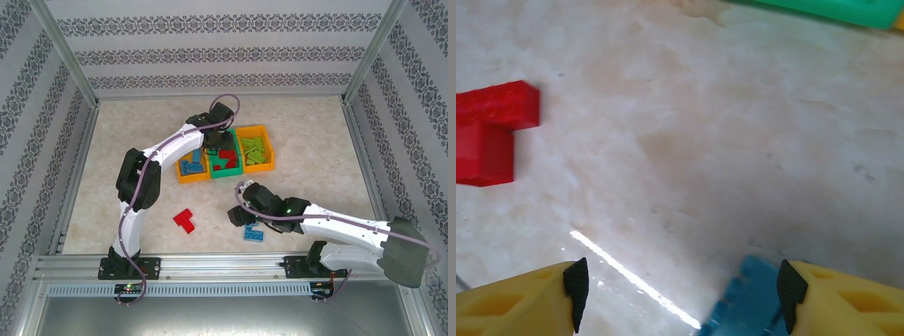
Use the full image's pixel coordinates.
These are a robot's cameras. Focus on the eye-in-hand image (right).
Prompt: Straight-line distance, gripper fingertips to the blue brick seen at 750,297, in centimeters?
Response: 7.3 centimeters from the fingertips.

